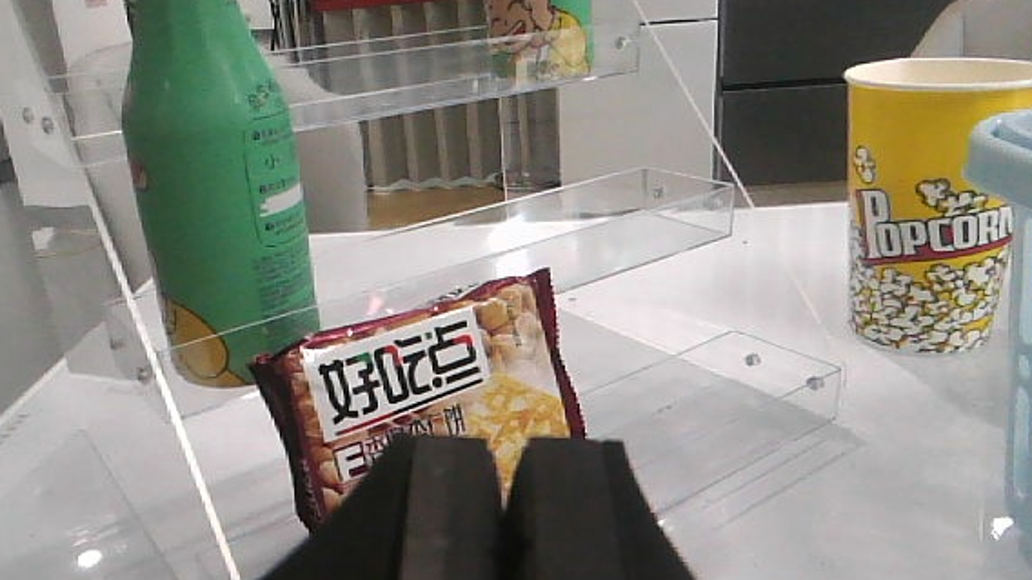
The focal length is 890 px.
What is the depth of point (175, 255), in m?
0.36
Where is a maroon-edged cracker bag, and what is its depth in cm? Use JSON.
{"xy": [426, 390], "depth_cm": 37.0}
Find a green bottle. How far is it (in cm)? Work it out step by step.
Pixel: (218, 148)
Opposite edges: (128, 154), (292, 122)
Apparent span = √((292 - 128)² + (154 - 122)²) = 167 px
Actual span ≈ 6.4 cm
Depth = focal length · actual span / apparent span = 890 · 6.4 / 167 = 34.1 cm
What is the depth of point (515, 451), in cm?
39.5
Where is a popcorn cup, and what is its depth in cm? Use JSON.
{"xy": [934, 202], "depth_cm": 54.3}
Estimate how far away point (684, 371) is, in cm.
59.2
